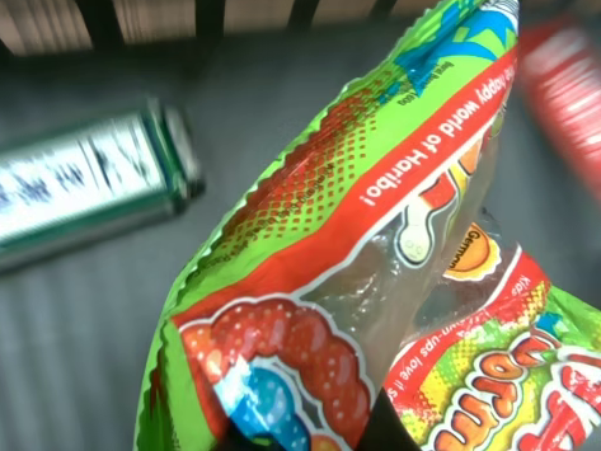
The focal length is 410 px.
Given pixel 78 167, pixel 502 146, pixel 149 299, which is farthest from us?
pixel 502 146

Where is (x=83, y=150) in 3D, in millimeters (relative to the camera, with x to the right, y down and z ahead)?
(-71, -25, 139)

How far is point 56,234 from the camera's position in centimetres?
14.2

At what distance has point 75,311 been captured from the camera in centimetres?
15.6

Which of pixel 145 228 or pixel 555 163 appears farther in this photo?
pixel 555 163

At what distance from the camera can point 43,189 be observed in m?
0.137

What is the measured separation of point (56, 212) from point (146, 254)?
3.5 centimetres

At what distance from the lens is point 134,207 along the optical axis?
149mm

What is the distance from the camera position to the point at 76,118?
0.157 metres

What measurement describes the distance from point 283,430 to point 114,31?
150 millimetres

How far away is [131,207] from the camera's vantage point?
149 mm

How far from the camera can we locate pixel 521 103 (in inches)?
7.77

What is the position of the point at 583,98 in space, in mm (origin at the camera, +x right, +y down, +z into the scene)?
(143, -64, 199)

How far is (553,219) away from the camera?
198 mm

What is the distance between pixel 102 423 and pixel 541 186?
0.218 metres

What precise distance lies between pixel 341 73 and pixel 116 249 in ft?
0.386

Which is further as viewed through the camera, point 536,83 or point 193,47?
point 536,83

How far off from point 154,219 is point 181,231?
1.1 cm

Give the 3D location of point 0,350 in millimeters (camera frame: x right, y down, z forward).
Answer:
(-106, 44, 149)

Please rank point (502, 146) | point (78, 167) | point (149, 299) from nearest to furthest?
1. point (78, 167)
2. point (149, 299)
3. point (502, 146)

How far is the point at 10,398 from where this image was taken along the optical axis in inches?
5.89

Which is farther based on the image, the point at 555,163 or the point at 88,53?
the point at 555,163

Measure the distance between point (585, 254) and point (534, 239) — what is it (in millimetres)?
31
